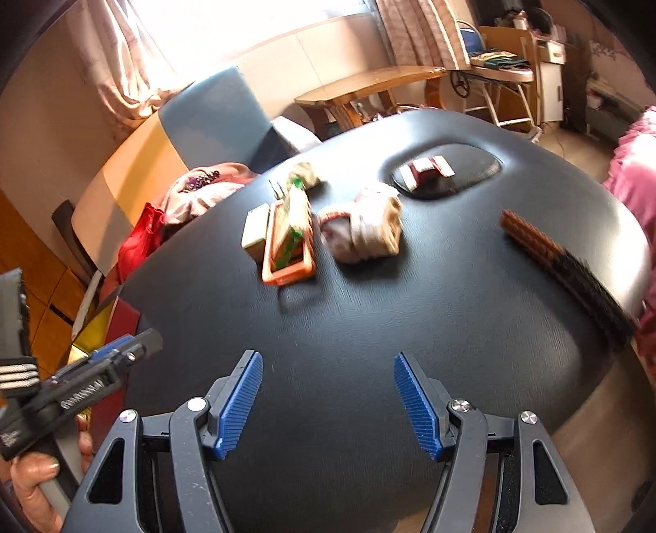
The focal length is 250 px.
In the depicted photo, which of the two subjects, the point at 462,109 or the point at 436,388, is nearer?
the point at 436,388

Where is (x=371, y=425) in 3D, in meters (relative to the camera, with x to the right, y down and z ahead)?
(0.029, 0.091, 0.147)

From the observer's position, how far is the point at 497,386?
126 mm

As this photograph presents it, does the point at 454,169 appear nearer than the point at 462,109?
Yes

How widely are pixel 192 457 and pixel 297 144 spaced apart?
649 millimetres

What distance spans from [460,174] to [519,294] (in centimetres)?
18.0

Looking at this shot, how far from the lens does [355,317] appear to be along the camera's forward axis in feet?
0.660

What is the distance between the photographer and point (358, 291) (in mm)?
216

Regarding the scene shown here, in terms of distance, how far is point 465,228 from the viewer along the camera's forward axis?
212 mm

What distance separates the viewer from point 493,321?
15.2 cm

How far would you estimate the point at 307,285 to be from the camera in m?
0.243

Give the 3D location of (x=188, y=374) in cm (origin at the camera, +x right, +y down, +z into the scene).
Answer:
(-15.2, 9.6, 23.4)

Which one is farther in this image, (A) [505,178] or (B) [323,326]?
(A) [505,178]

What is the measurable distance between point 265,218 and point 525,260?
0.918 feet

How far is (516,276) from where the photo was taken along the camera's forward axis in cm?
16.2

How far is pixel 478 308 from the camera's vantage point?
16.3 centimetres

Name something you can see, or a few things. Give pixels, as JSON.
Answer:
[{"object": "dark comb", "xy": [566, 267]}]

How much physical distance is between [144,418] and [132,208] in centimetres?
117.3
